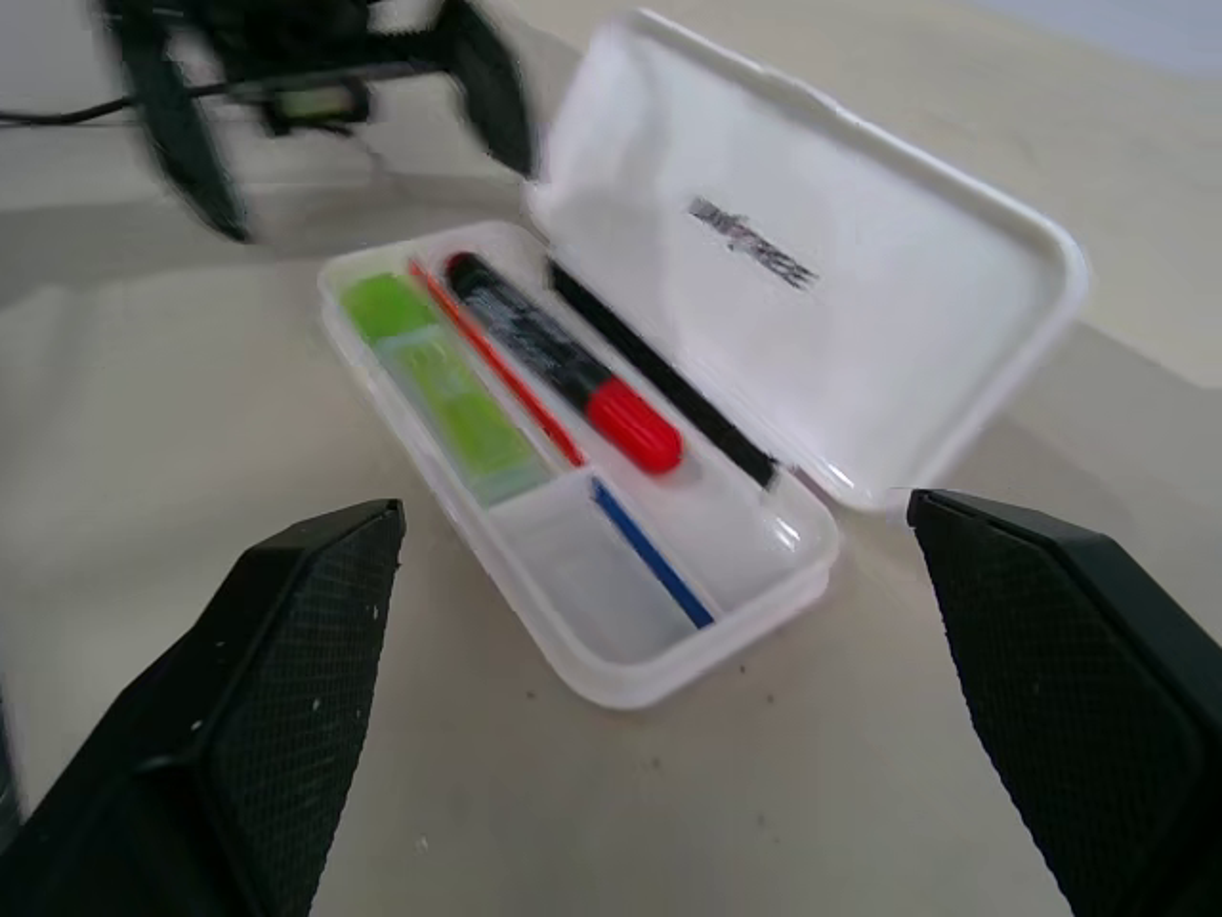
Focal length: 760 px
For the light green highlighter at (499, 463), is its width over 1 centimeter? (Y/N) Y.
